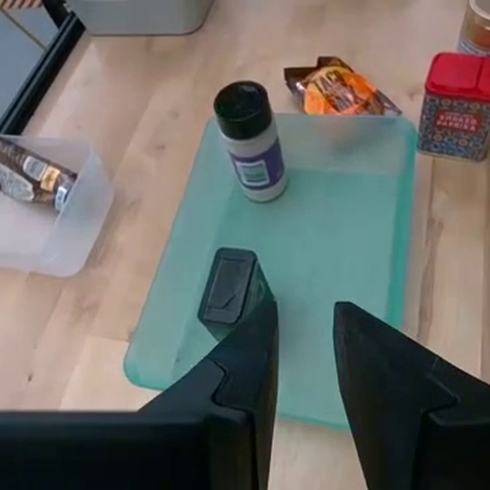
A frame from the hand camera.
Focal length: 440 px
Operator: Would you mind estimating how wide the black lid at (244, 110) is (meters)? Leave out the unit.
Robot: 0.042
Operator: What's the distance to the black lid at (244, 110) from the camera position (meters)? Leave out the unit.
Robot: 0.339
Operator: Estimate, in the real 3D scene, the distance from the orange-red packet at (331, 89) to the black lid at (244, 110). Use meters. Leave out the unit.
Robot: 0.163
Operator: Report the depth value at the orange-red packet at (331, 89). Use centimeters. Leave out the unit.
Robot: 46.2
